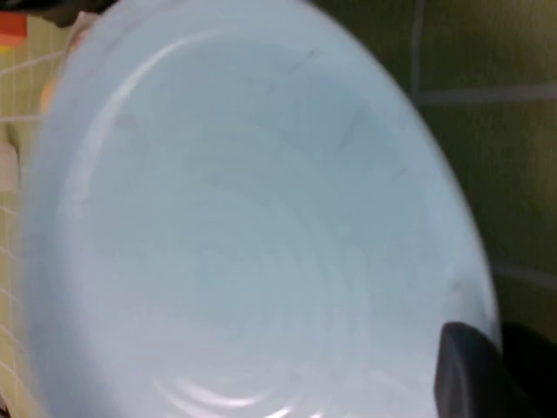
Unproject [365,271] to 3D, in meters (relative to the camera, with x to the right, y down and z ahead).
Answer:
(0.025, 0.014, 0.148)

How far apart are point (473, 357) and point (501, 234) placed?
0.043 meters

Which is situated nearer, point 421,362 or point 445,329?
point 445,329

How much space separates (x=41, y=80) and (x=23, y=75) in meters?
0.038

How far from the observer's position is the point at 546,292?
4.87 inches

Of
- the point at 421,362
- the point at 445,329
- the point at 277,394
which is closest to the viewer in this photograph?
the point at 445,329

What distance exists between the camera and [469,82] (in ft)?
0.438

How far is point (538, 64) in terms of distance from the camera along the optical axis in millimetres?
121

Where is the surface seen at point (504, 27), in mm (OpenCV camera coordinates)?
(54, -46, 126)

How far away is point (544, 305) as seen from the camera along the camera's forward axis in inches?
4.89

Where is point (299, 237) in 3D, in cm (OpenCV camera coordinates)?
(0.7, 0.5, 16.0)

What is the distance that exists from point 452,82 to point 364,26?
0.113 feet

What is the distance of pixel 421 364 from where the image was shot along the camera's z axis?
0.137m

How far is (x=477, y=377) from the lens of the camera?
0.092 metres

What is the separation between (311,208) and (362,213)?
1.7 cm

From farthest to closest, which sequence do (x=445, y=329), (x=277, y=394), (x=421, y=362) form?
(x=277, y=394) > (x=421, y=362) > (x=445, y=329)

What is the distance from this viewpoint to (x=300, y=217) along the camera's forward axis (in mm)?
159

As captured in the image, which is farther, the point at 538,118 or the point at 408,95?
the point at 408,95

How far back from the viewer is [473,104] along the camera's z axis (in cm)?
13.3

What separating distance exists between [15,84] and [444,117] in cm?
35.9

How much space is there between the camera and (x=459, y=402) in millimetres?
99

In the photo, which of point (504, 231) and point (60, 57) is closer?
point (504, 231)
